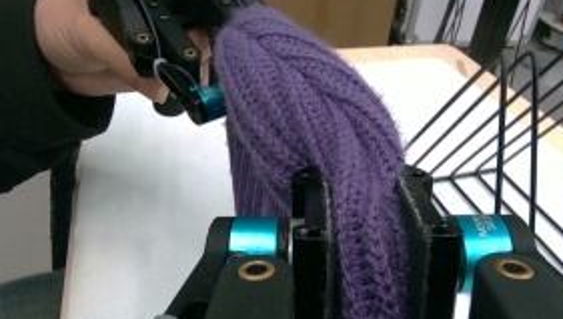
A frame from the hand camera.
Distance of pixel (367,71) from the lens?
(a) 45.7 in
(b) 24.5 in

(b) 24.5 in

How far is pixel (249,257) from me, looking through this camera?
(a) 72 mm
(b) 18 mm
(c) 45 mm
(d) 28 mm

(a) 72 mm

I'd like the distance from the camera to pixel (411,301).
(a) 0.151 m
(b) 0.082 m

(b) 0.082 m

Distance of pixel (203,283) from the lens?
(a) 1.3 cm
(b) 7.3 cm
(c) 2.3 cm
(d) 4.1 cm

(b) 7.3 cm

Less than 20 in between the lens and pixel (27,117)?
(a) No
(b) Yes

(b) Yes

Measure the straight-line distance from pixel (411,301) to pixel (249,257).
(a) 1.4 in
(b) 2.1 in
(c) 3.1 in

(a) 1.4 in

